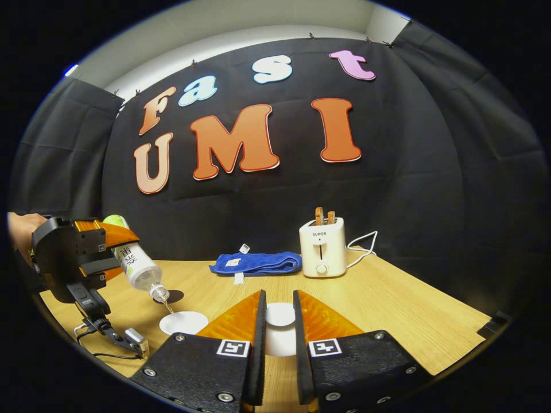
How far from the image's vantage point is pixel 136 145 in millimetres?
773

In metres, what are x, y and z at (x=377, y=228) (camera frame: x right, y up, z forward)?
(0.376, -0.087, 0.595)

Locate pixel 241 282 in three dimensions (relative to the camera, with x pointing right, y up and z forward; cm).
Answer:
(-9.9, -24.7, 47.9)

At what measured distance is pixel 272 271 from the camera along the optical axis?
51.1cm

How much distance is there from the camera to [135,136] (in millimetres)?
783

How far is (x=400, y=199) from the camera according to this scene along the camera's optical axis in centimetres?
54.5

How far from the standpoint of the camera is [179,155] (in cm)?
70.7

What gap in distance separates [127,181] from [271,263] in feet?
3.029

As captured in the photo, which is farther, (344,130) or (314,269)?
(344,130)

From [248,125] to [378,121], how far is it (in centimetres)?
50.0

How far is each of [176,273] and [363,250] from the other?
68.8cm

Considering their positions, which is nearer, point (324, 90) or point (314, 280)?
point (314, 280)

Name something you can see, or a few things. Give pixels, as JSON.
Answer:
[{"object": "lid", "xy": [280, 314]}]

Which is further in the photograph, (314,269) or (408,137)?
(408,137)

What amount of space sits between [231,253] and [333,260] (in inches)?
17.89

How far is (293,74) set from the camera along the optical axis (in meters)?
0.607

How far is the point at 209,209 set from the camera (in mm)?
704

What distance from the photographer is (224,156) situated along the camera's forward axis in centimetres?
67.8
